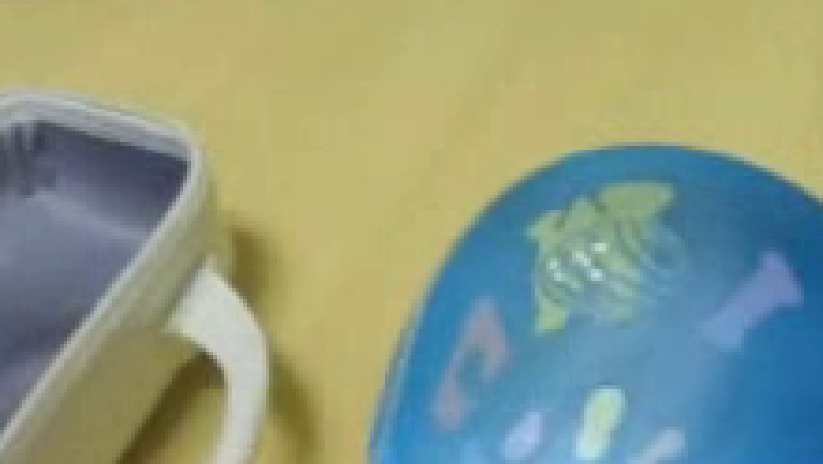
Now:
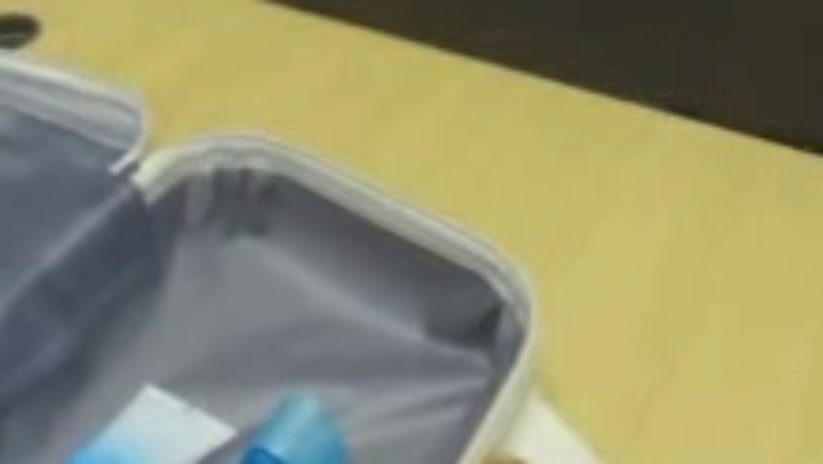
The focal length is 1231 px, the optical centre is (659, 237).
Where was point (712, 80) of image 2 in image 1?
out of view
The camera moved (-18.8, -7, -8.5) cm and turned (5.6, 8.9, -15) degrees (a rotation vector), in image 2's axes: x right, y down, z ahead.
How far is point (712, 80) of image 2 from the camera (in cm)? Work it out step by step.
Match in image 1: out of view, so can't triangulate
Depth by eye ≈ 83.4 cm
